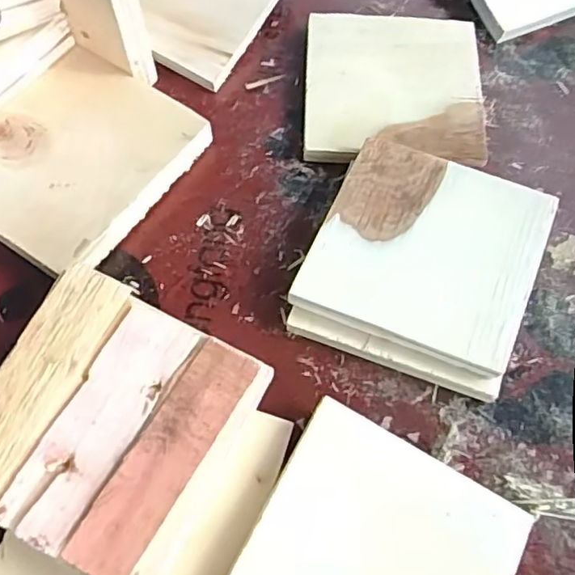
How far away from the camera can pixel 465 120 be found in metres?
0.288

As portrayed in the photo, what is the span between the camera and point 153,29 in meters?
0.302

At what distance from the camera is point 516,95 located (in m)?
0.306

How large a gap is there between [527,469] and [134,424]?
0.156 metres

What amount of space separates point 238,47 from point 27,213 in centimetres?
13.7

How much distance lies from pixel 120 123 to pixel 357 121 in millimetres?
117

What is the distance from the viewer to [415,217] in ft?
0.830

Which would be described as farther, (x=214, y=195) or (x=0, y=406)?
(x=214, y=195)

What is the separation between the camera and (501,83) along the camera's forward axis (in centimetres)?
31.0

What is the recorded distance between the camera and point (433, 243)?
24.7 cm

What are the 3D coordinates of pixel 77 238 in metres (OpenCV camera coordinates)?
(-0.092, -0.021, 0.249)

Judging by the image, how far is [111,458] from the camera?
200 mm

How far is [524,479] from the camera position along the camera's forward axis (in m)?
0.229

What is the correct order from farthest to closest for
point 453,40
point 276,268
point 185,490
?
point 453,40 > point 276,268 > point 185,490

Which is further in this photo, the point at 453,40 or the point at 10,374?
the point at 453,40

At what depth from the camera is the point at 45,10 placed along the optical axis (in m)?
0.267

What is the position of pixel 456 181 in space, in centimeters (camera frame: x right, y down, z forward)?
(7.7, -4.8, 26.0)

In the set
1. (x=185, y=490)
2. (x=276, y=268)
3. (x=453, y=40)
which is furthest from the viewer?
(x=453, y=40)

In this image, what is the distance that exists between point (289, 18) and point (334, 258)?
0.534ft

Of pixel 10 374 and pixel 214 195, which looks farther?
pixel 214 195

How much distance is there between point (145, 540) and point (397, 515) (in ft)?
0.295

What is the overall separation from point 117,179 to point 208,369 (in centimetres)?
10.8

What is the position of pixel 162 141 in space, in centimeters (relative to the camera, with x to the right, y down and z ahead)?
(-6.0, -7.0, 27.2)
